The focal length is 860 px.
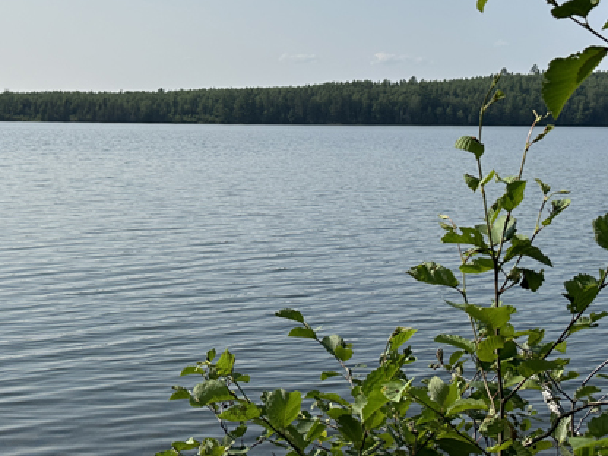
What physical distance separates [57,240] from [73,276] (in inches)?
187

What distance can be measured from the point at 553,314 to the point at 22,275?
32.5 ft

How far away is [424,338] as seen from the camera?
1234 centimetres

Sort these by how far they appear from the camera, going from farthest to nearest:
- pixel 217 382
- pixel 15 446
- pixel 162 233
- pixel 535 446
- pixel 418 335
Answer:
pixel 162 233
pixel 418 335
pixel 15 446
pixel 535 446
pixel 217 382

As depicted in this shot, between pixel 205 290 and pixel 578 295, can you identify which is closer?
pixel 578 295

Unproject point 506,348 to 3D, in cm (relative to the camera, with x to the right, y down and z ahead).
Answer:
(59, 35, 268)

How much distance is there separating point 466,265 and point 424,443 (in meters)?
0.59

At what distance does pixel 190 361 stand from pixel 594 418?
9.33m

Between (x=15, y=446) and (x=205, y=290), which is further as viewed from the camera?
(x=205, y=290)

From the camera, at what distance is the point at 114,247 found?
2041 centimetres

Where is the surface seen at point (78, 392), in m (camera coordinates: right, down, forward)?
(-2.77, 2.02, 10.32)

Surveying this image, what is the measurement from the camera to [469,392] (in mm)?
3538

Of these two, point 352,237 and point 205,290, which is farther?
point 352,237

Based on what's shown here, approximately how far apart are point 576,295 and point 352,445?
844mm

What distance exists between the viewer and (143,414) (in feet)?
32.1

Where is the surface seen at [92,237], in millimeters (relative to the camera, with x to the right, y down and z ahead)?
(-5518, 264, 21889)

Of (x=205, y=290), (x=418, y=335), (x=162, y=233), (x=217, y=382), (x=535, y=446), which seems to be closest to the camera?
(x=217, y=382)

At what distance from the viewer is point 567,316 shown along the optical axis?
579 inches

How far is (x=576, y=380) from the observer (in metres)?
11.1

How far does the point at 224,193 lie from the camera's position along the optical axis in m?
34.2

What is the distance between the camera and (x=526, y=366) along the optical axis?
266 cm

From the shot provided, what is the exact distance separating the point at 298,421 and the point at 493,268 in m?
1.01

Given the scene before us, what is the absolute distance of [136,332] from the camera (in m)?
13.0
